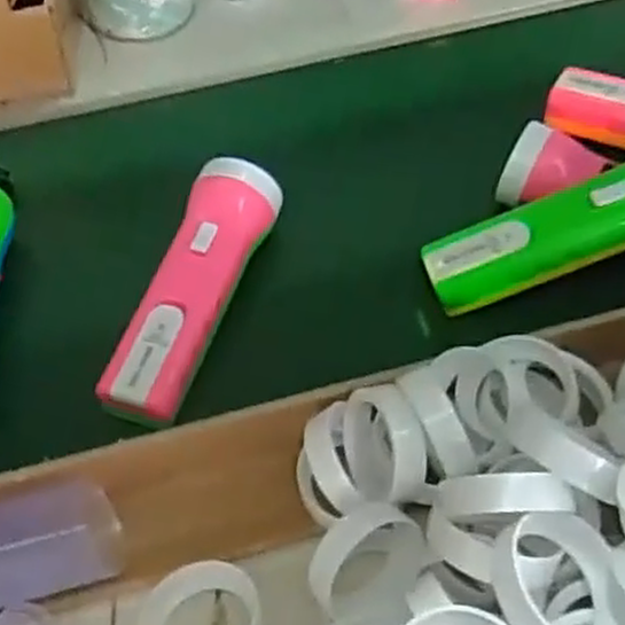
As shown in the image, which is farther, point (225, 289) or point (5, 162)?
point (5, 162)

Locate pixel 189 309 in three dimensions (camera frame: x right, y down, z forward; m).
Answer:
(-0.067, -0.002, 0.488)

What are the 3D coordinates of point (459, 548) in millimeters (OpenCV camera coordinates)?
(58, 94, 366)

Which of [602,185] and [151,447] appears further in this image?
[602,185]

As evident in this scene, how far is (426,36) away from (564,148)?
212 mm

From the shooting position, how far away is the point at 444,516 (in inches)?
14.51

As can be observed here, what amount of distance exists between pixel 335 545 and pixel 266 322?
22.2 cm

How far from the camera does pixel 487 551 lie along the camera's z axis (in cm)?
35.8

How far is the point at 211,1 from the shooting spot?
2.356 feet

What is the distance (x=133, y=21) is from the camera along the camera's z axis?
67.0cm

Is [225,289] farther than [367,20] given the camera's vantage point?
No

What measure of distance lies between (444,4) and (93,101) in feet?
0.93

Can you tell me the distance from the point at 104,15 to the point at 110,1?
0.01 metres

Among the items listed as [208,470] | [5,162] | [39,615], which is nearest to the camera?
[39,615]

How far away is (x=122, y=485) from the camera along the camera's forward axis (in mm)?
431

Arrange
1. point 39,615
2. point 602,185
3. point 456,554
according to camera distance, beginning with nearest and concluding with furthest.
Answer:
1. point 456,554
2. point 39,615
3. point 602,185

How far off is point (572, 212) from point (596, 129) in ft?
0.39

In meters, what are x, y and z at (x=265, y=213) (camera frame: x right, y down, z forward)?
(-0.028, -0.059, 0.535)

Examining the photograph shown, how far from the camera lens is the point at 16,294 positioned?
0.54m

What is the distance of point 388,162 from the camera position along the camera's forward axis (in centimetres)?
73.8

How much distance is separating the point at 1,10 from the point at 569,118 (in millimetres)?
380

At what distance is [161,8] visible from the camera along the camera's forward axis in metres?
0.67

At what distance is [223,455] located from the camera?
440mm
